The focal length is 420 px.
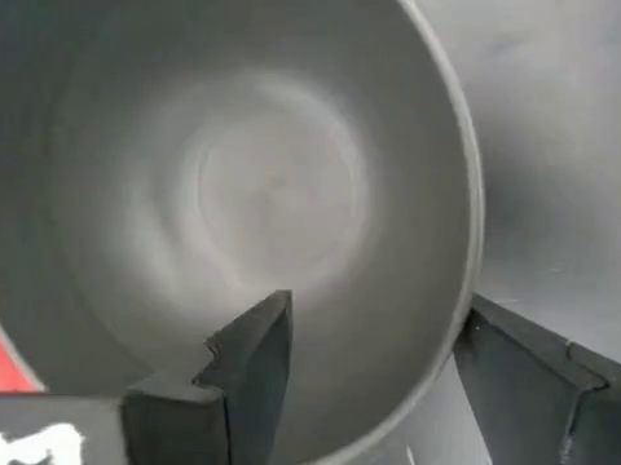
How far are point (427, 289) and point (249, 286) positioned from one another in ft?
0.248

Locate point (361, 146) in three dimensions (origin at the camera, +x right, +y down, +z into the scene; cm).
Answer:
(1.7, -2.8, 13.8)

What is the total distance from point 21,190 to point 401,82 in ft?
0.382

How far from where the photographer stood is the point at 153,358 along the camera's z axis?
0.451 feet

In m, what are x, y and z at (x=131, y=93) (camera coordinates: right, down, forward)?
(-0.059, -0.046, 0.140)

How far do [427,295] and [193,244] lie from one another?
0.093 metres

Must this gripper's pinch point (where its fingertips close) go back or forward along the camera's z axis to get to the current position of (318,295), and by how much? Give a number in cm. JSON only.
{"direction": "forward", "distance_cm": 4.1}

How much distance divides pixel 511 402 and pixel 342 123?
0.098 metres

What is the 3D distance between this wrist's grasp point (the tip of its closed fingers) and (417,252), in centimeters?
2.2

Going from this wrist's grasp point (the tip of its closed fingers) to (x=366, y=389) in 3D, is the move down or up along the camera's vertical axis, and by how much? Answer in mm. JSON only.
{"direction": "down", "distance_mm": 22}

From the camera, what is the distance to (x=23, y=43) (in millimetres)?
116

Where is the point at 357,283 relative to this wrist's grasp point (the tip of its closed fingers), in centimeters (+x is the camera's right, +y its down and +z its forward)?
(0.0, -0.2, 3.0)

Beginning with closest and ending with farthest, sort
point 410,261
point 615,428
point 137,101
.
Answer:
point 615,428 < point 410,261 < point 137,101

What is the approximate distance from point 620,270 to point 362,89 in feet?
0.375

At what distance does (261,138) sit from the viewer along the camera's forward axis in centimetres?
15.2

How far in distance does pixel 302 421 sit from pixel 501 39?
5.54 inches

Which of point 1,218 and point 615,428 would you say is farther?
point 1,218

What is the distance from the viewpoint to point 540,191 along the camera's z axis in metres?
0.148

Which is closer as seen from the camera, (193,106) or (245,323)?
(245,323)

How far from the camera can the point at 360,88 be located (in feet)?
0.403

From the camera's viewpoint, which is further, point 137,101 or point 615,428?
point 137,101

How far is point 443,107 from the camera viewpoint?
96 mm

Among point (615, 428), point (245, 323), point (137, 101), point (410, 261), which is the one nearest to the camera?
point (615, 428)

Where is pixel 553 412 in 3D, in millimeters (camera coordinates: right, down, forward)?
(37, 28, 62)

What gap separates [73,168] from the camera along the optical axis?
14.0 centimetres

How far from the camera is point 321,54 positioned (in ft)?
0.406

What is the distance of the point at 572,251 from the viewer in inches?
5.85
